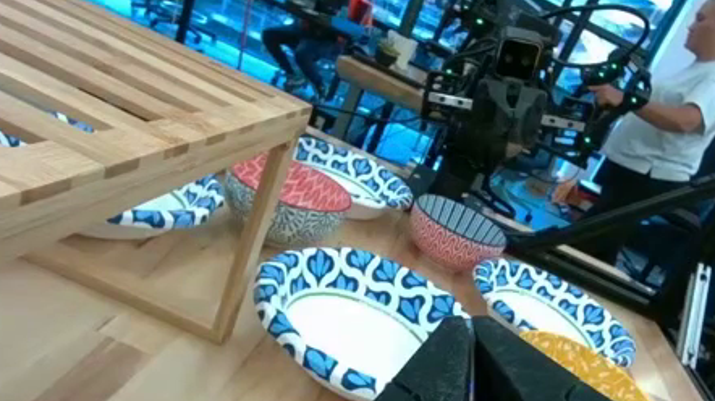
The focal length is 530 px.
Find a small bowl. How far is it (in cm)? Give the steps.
Position in the image: (456, 236)
Endpoints: (411, 214), (495, 256)
Apparent size = √((495 − 411)² + (256 − 214)²) = 94 px
Real size ≈ 10.9 cm
Depth = focal length × real size / apparent size = 530 × 10.9 / 94 = 61.5 cm
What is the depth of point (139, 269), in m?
0.39
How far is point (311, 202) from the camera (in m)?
0.54
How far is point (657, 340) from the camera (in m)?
0.74
